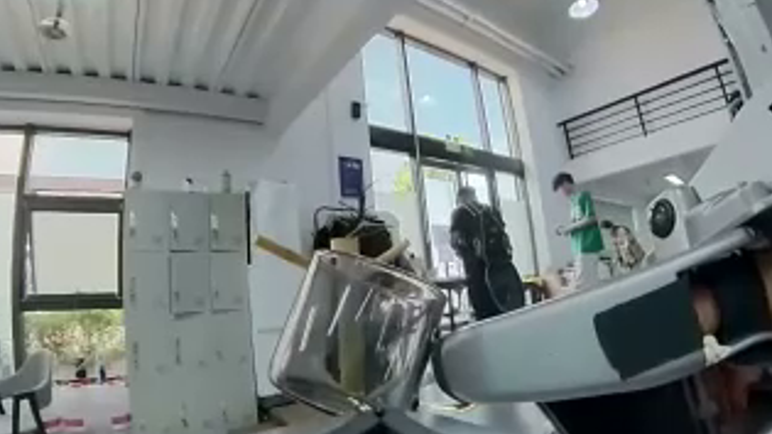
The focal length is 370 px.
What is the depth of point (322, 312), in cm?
11.6
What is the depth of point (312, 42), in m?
2.521
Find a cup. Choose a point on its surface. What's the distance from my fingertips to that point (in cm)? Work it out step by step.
Where the fingertips would meet: pixel (398, 400), depth ≈ 11.0 cm
Cup: pixel (356, 329), depth ≈ 11.4 cm
Forward = object depth − fingertip depth = 11.4 − 11.0 = 0.4 cm
Right of the fingertips ≈ -1.3 cm
Down from the fingertips ≈ -2.2 cm
Distance = √(forward² + right² + down²) = √(0.4² + (-1.3)² + (-2.2)²) = 2.6 cm
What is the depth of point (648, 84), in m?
5.166
